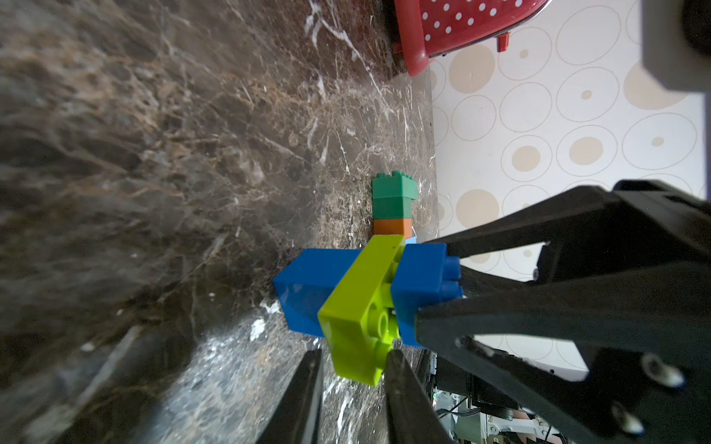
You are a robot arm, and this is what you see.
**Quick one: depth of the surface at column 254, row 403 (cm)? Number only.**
11.5

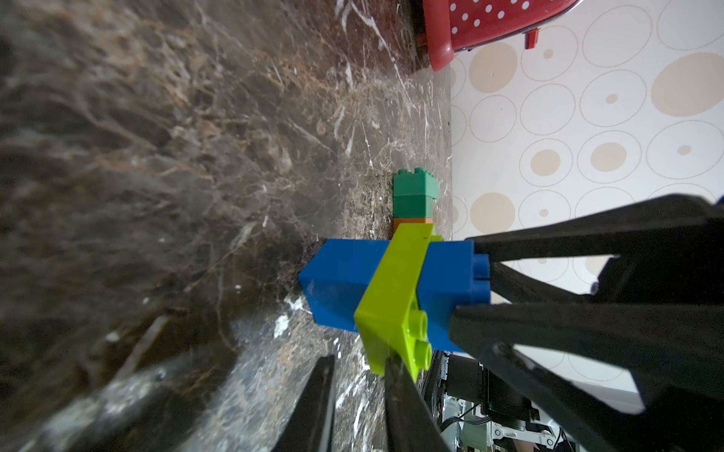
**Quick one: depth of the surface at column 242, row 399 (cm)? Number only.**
9.6

